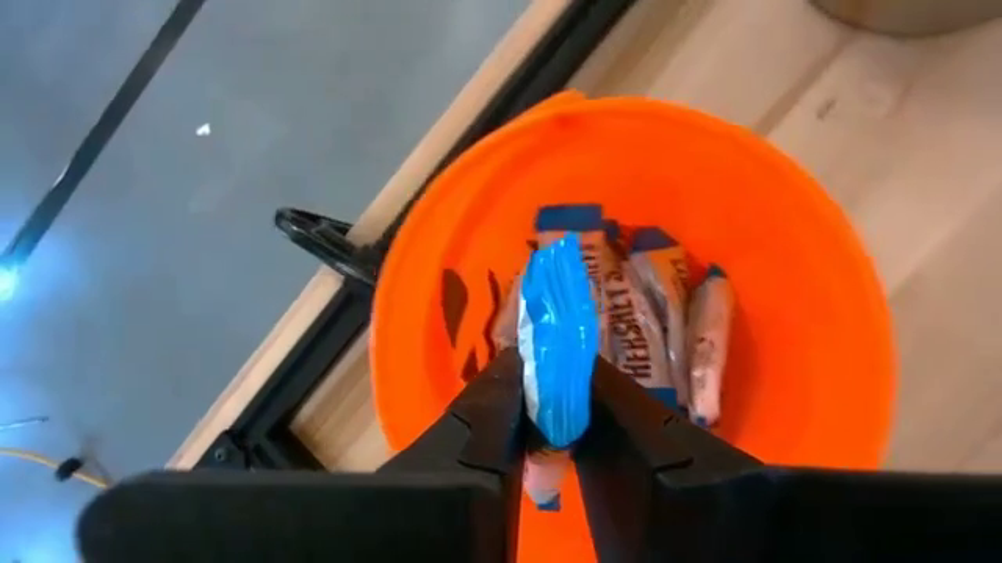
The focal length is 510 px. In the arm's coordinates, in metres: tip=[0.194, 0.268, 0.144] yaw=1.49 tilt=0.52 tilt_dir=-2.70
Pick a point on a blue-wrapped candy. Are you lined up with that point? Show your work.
Blue-wrapped candy: pixel (561, 347)
Spot straight below the gripper: (609, 349)
Error right in the image ≈ 0.007 m (measured in the arm's xy plane; from this camera angle, the point appears left of the landing spot)
Error up in the image ≈ 0.007 m
Image right, in the arm's axes = (cos(yaw), sin(yaw)) = (cos(1.49), sin(1.49)) = (0.081, 0.997)
Image up, in the arm's axes = (-sin(yaw), cos(yaw)) = (-0.997, 0.081)
Move = error right · image right + error up · image up = 0.007 · (0.081, 0.997) + 0.007 · (-0.997, 0.081) = (-0.006, 0.008) m
New position = tip + move = (0.194, 0.268) + (-0.006, 0.008) = (0.188, 0.276) m
Length of the move = √((-0.006)² + 0.008²) = 0.010 m
Lined up (within 0.02 m)? 0.010 < 0.02, so yes
